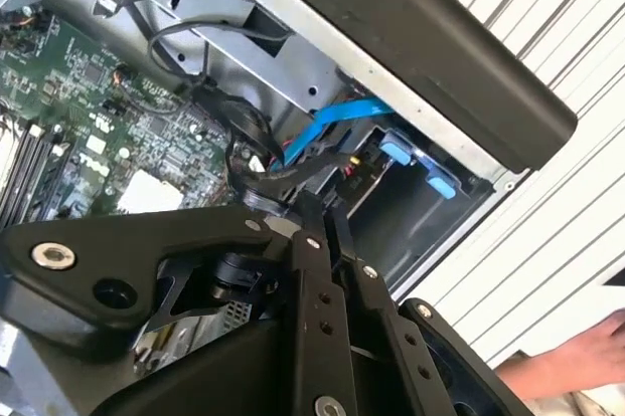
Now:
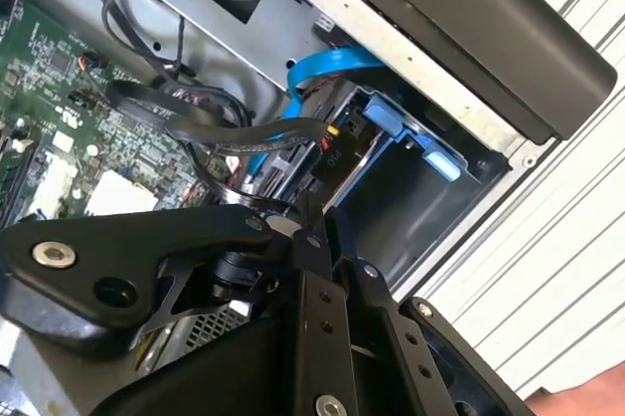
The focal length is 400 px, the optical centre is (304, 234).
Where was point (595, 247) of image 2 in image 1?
[569, 233]
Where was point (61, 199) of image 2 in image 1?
[94, 196]
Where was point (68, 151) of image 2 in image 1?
[101, 153]
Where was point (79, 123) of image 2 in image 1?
[110, 127]
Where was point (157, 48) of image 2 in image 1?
[181, 59]
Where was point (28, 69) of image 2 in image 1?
[64, 80]
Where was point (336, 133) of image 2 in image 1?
[358, 162]
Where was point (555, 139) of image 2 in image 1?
[529, 169]
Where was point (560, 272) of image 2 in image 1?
[538, 254]
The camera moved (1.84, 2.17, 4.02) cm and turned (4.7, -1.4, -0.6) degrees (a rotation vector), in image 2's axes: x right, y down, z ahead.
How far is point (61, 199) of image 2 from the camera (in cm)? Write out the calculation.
Same point in image 1: (94, 196)
Lens distortion: small
Corrected for the turn = (94, 196) rotated by (-4.7, 1.4, 0.6) degrees = (107, 227)
Parallax in x = 107 − 61 = 46 px
Pixels from centre = 107 − 304 = -197 px
Depth = (focal length × move right − pixels from centre × move ahead) / parallax = (400 × 1.84 − (-197) × 4.02) / 46 = (736 − (-791.94)) / 46 = 1527.94 / 46 = 33.2 cm
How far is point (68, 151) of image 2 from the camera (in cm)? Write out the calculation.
Same point in image 1: (101, 153)
Lens distortion: small
Corrected for the turn = (101, 153) rotated by (-4.7, 1.4, 0.6) degrees = (116, 185)
Parallax in x = 116 − 68 = 48 px
Pixels from centre = 116 − 304 = -188 px
Depth = (focal length × move right − pixels from centre × move ahead) / parallax = (400 × 1.84 − (-188) × 4.02) / 48 = (736 − (-755.76)) / 48 = 1491.76 / 48 = 31.1 cm
